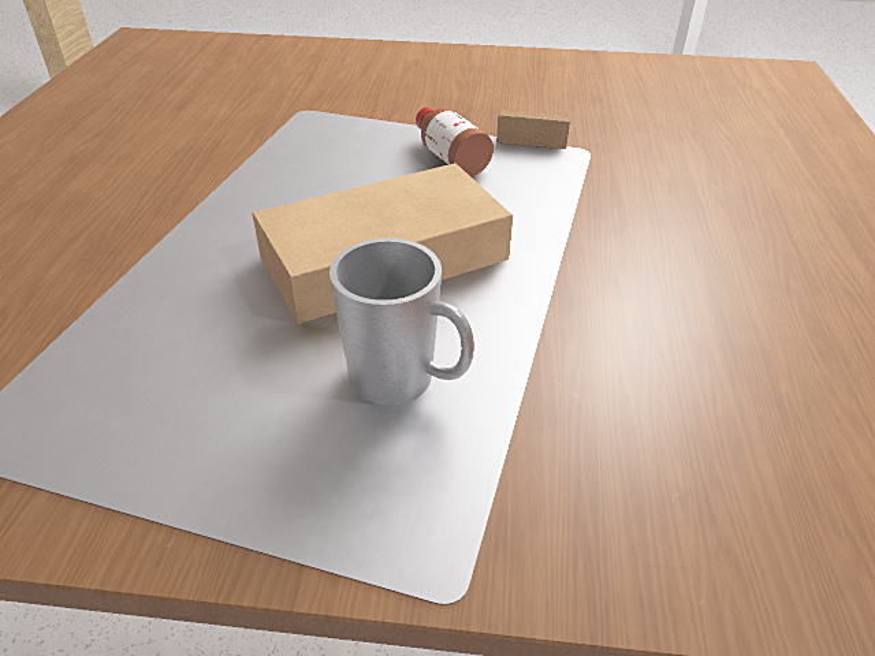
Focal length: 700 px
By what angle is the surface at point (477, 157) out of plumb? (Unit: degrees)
0
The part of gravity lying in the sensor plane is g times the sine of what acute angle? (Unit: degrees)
49
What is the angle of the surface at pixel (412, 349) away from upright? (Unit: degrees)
4
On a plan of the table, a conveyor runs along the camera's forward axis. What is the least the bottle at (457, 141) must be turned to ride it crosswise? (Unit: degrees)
59
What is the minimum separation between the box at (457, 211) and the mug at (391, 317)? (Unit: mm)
58
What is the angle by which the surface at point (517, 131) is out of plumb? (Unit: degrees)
0
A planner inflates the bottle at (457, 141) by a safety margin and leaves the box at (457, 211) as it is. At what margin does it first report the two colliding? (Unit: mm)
55
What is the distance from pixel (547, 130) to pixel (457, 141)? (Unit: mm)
141
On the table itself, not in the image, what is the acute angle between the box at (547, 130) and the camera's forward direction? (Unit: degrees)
80
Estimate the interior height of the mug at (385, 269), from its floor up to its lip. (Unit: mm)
104
